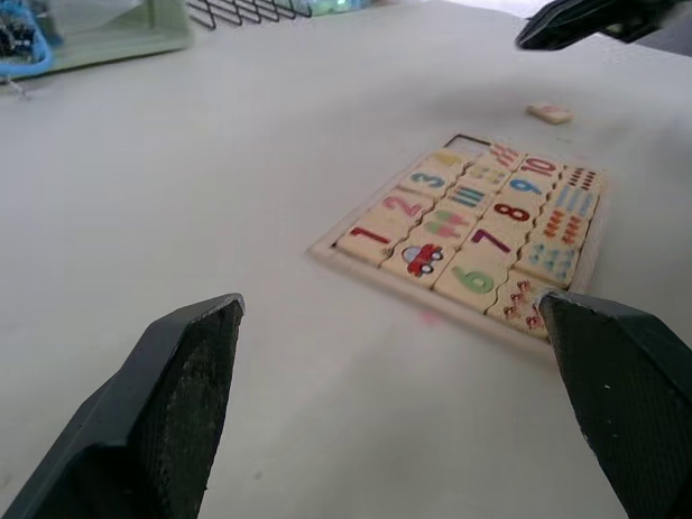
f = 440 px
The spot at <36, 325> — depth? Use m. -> Close to 0.174 m.
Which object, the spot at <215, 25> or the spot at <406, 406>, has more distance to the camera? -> The spot at <215, 25> is the more distant one.
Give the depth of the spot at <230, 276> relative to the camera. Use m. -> Somewhere near 0.206 m.
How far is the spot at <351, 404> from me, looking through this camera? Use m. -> Depth: 0.160 m.
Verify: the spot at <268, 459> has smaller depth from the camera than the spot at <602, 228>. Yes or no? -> yes
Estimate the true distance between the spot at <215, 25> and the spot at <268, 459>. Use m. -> Straight line: 0.563 m.
